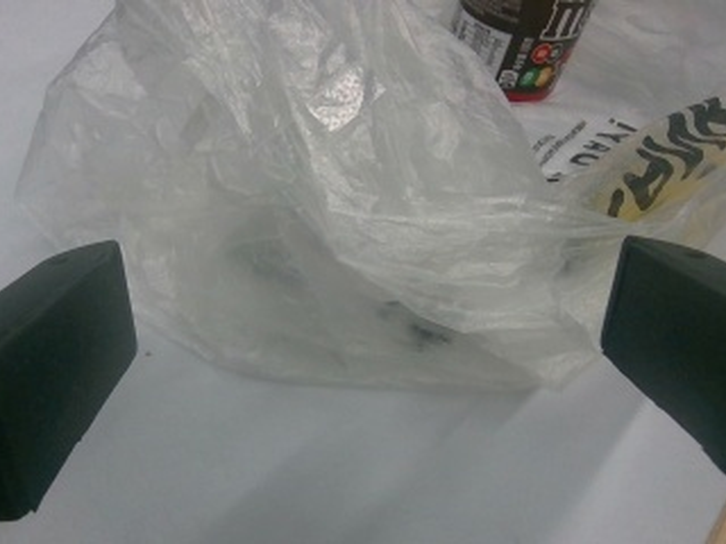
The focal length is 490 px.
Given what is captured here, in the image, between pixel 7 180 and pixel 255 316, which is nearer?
pixel 255 316

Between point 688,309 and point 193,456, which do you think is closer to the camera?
point 688,309

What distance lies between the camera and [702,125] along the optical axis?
19.1 centimetres

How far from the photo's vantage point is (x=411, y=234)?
0.09m

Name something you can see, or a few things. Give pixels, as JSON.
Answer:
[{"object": "clear plastic bag", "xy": [332, 191]}]

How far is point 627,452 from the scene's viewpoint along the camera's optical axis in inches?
5.90

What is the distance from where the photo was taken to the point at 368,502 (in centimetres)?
13.0

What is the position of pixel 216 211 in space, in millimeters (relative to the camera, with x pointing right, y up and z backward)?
(-42, 17, -140)

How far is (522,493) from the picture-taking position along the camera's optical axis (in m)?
0.14

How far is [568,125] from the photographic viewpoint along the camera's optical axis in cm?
25.7

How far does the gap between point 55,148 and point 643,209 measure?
0.621 feet

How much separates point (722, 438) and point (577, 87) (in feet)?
0.85

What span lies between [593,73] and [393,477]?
26.2 centimetres

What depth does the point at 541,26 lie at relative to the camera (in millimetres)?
232

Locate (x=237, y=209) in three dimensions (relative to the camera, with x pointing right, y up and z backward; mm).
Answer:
(-35, 18, -136)

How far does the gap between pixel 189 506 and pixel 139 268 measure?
2.93 inches

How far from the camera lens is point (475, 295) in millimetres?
95

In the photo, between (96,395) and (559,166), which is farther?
(559,166)
